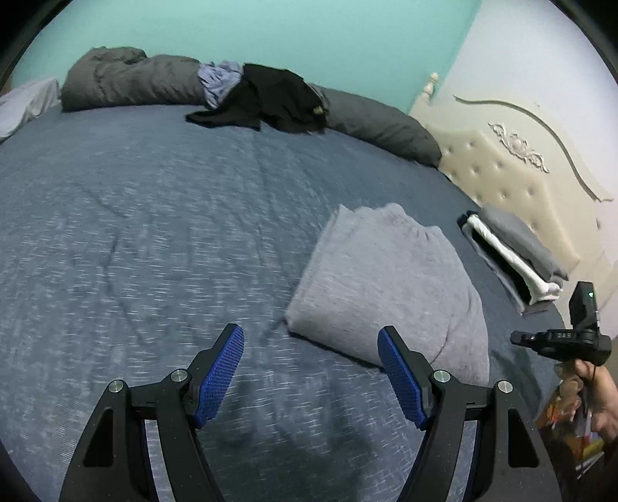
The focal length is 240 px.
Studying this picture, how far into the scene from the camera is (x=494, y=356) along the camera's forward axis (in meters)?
0.281

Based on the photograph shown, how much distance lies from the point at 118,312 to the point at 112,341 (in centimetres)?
3.0

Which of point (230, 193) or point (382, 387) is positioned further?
point (230, 193)

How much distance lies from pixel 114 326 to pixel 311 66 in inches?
51.47

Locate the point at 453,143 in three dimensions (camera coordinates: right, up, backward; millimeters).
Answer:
(740, 618, -947)

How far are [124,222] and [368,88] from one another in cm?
136.4

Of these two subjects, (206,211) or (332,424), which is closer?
(332,424)

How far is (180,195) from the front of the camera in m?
0.302

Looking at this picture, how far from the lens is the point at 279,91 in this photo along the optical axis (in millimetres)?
672

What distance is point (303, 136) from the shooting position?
72.6cm

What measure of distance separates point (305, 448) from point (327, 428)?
0.028m

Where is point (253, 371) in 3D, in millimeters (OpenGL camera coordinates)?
(-49, -94, -188)

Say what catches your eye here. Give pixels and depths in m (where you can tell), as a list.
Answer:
- rolled grey duvet (135, 81)
- folded light grey garment (386, 278)
- blue bedspread (155, 232): 0.243 m
- cream headboard (522, 174)

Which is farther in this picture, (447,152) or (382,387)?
(447,152)

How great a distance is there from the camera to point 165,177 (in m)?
0.317

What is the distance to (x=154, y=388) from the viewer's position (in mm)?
64

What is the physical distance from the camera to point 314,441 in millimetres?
155

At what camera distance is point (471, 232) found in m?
0.605
